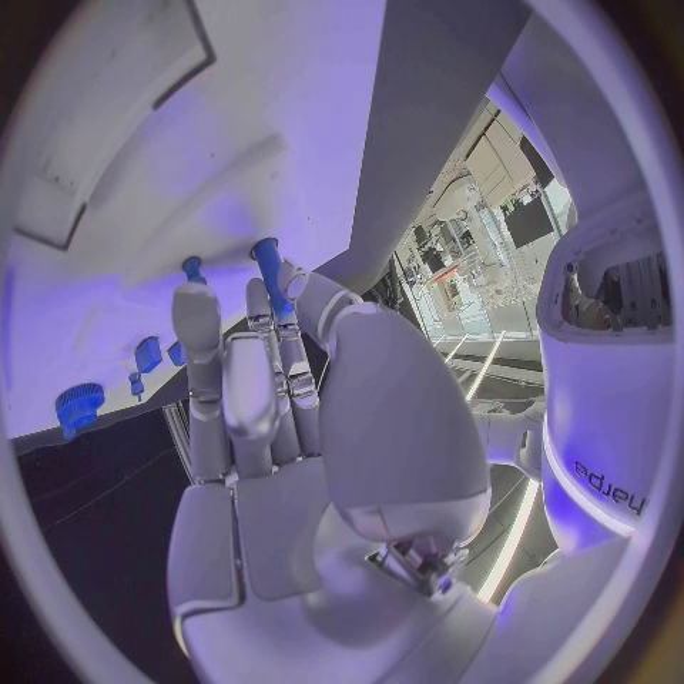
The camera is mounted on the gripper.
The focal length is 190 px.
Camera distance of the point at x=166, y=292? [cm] 9.6 centimeters.
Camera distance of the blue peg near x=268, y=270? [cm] 11.9 centimeters.
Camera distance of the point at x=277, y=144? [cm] 7.0 centimeters.
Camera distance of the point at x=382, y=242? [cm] 29.1 centimeters.
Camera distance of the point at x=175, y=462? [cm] 63.4 centimeters.
